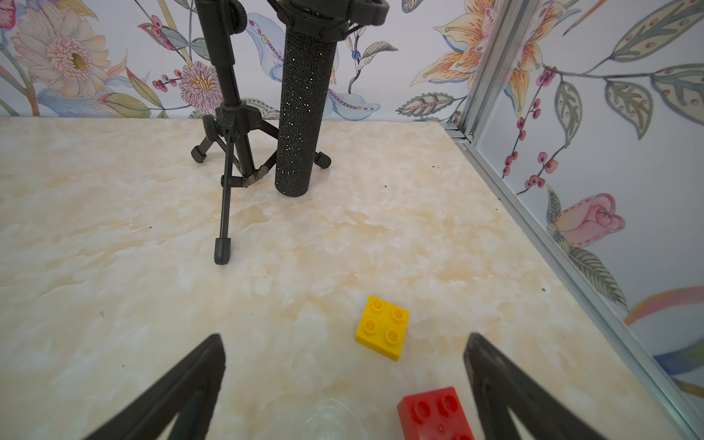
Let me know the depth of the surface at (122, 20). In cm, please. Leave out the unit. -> 34.3
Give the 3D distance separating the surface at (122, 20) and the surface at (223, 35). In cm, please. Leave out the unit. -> 29.6
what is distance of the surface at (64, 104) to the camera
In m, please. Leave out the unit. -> 0.403
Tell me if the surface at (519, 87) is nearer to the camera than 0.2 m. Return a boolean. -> False
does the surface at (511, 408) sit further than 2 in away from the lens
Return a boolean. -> True
